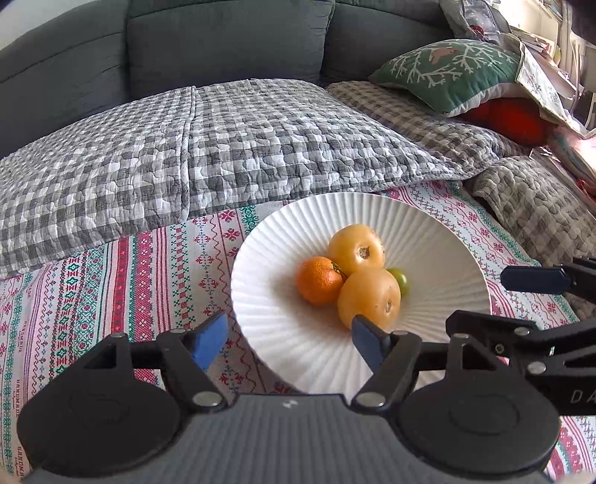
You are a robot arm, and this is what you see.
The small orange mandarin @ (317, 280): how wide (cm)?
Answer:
3.6 cm
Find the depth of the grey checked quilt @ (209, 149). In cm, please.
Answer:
31.6 cm
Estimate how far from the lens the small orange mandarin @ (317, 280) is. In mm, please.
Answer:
203 mm
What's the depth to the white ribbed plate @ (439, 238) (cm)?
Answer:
24.2 cm
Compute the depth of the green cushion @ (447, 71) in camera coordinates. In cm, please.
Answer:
38.7 cm
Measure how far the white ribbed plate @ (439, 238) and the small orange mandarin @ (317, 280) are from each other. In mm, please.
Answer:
136 mm
